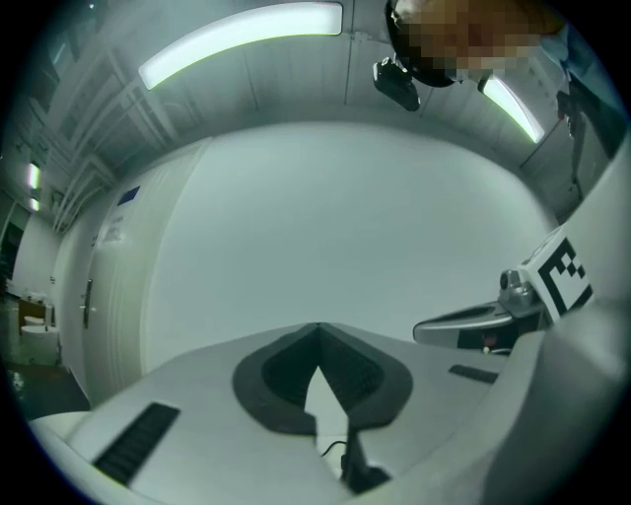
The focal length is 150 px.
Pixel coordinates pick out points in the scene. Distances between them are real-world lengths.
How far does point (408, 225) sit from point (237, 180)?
63.9cm

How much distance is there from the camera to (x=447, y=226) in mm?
443

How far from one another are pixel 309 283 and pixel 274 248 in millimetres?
140

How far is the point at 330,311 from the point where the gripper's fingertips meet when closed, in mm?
265

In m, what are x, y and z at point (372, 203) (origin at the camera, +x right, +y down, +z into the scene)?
(0.182, -0.155, 0.463)

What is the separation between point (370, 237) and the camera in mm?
422

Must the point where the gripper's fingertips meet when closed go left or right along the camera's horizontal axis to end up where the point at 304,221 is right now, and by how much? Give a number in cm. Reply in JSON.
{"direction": "left", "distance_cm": 4.6}

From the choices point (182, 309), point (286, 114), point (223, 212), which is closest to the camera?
point (182, 309)

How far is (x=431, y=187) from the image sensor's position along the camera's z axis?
50.2cm

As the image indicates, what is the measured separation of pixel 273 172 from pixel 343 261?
0.419 meters

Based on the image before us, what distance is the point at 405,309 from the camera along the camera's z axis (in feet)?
1.160

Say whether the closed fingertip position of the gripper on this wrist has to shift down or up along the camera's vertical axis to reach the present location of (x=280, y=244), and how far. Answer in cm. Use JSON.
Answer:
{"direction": "up", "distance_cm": 7.2}

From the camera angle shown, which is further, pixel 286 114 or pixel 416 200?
pixel 286 114

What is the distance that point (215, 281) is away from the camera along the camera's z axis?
37.6 cm

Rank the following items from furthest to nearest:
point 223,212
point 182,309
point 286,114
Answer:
point 286,114, point 223,212, point 182,309

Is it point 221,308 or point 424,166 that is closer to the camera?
point 221,308

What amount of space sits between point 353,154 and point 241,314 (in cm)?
69.9

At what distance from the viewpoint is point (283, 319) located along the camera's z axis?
347 mm

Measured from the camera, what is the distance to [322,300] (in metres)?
0.364

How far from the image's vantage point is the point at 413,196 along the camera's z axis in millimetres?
480

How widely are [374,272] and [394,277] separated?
63 mm

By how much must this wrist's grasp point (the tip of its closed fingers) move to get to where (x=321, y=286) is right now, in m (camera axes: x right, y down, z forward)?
(0.005, 0.039, 0.266)

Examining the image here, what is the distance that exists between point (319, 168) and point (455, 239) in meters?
0.566

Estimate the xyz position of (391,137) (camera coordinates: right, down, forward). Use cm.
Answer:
(39.0, -59.0, 61.8)

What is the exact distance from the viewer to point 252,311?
1.158 ft

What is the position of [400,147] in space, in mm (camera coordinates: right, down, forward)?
(411, -508, 588)

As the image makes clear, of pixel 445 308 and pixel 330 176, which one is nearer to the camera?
pixel 445 308
